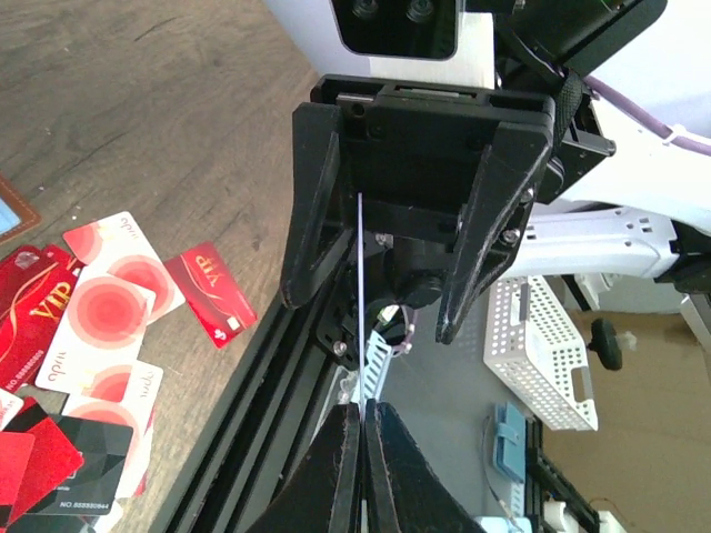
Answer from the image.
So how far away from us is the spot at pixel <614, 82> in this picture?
The camera is 0.544m from the spot at pixel <614, 82>.
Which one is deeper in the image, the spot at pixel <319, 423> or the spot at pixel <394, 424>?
The spot at pixel <319, 423> is further.
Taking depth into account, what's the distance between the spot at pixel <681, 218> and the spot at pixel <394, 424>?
Around 0.367m, point to point.
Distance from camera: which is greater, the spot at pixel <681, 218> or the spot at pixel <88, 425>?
The more distant is the spot at pixel <681, 218>.
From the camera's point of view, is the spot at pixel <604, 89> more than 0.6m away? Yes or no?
No.
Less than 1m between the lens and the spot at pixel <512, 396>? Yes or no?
Yes.
